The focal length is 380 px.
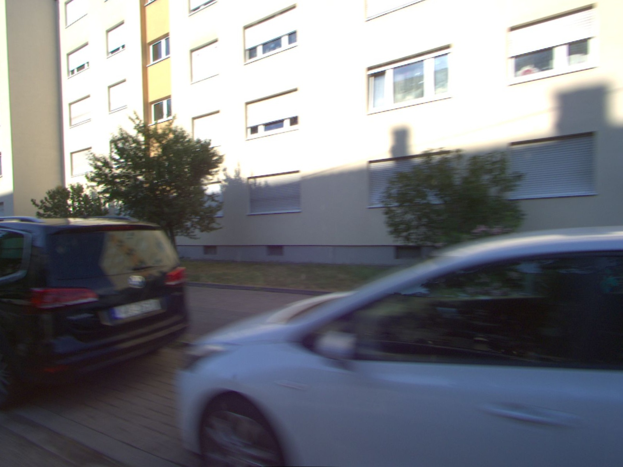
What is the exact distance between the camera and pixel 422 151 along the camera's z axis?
36.3 ft

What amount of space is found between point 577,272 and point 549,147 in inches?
375

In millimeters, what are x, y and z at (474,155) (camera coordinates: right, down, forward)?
(4278, -1976, 10345)

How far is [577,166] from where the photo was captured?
30.6 ft

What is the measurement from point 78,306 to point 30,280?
0.43 meters

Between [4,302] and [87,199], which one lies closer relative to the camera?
[4,302]

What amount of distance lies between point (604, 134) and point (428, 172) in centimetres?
380

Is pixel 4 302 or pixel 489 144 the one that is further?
pixel 489 144

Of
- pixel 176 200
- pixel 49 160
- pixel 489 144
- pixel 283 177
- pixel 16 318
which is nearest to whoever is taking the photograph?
pixel 16 318

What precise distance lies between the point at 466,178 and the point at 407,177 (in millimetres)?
1532

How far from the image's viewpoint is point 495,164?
9021 mm

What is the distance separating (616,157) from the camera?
29.1 ft

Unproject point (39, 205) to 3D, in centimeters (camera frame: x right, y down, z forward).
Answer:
(-1284, -129, 1739)

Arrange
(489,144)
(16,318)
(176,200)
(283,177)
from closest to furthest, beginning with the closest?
(16,318)
(489,144)
(176,200)
(283,177)

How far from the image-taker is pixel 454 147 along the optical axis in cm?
1062

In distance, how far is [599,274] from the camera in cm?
153

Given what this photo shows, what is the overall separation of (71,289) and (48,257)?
323 mm

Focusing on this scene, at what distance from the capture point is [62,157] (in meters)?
22.4

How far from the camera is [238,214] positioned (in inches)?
586

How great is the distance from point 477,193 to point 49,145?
931 inches

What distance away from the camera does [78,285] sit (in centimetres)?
322

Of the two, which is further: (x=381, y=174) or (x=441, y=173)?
(x=381, y=174)

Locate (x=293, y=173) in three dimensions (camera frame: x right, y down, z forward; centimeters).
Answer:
(-67, -205, 1361)
